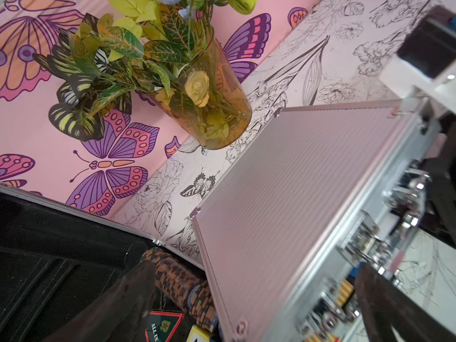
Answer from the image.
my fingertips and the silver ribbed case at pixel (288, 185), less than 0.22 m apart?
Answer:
Yes.
